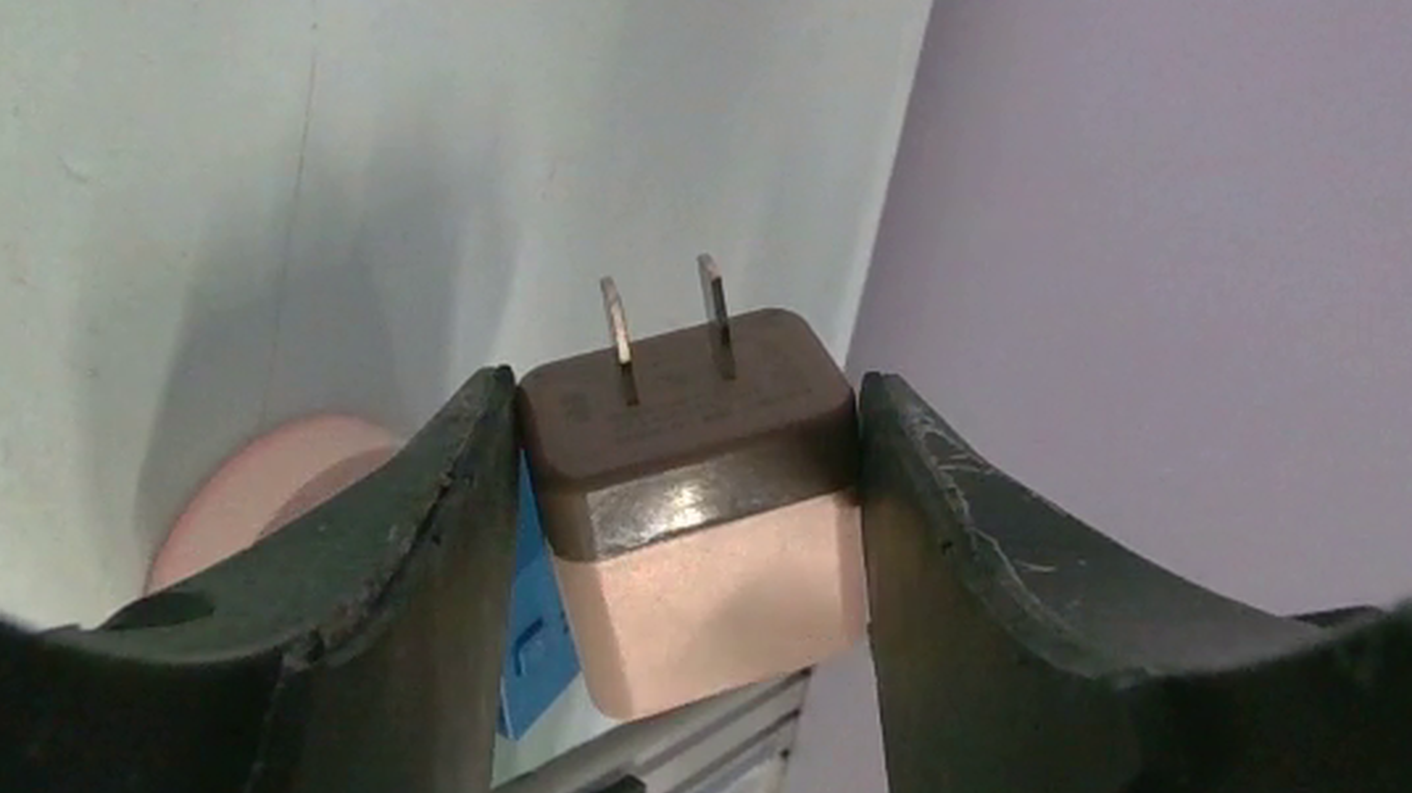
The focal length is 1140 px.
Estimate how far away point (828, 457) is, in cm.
14.2
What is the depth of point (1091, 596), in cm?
7.7
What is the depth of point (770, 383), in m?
0.144
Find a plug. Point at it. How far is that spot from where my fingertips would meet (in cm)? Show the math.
Where the fingertips would meet: at (695, 398), depth ≈ 14.9 cm
Plug: at (686, 425), depth ≈ 14.0 cm
Ahead = object depth - fingertip depth = 14.0 - 14.9 = -0.9 cm
Right of the fingertips ≈ -0.1 cm
Down from the fingertips ≈ 0.2 cm
Straight-line distance = √(ahead² + right² + down²) = √((-0.9)² + (-0.1)² + 0.2²) = 0.9 cm
